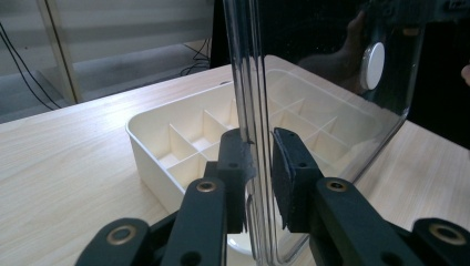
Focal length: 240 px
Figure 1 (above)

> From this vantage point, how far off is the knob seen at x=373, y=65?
226 millimeters
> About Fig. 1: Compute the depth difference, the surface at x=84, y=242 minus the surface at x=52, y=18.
-874 millimeters
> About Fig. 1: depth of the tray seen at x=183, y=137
288 millimeters
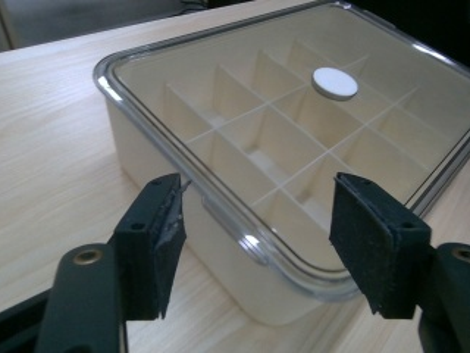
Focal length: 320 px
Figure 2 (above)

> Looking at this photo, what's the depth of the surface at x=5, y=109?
261 millimeters
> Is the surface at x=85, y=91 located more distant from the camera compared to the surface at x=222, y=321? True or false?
true
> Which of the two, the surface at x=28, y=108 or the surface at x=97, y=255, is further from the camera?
the surface at x=28, y=108
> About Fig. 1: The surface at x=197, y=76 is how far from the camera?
521 millimeters
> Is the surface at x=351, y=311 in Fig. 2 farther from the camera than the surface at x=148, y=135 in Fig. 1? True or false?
false
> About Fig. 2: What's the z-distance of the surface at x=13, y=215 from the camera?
206 millimeters
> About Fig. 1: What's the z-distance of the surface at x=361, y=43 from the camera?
201 millimeters
